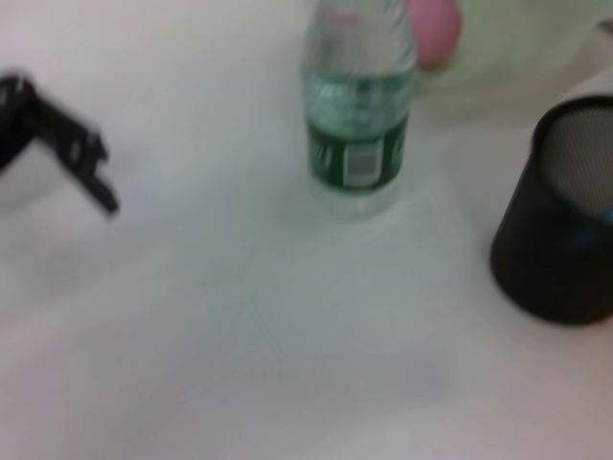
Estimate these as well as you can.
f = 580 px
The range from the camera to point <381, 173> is 334 millimeters.
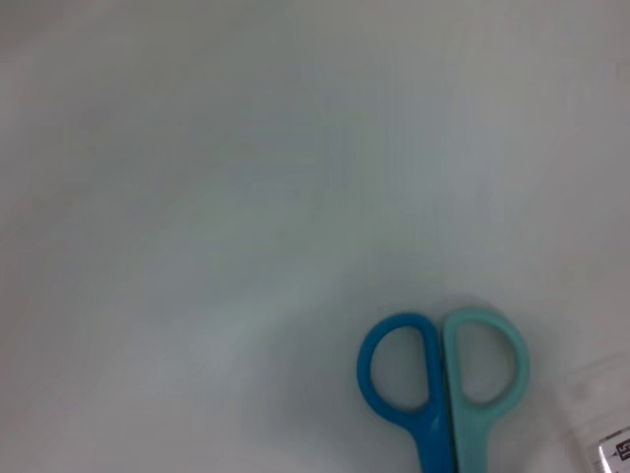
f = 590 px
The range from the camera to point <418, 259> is 194 millimeters.
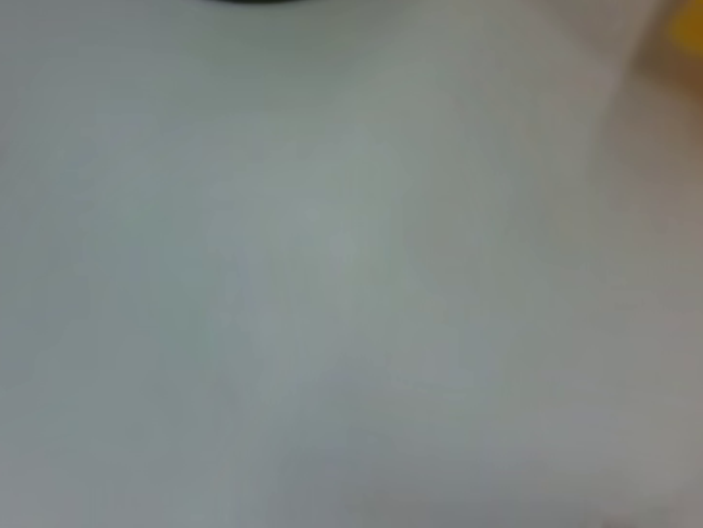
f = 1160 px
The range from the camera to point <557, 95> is 201 millimeters.
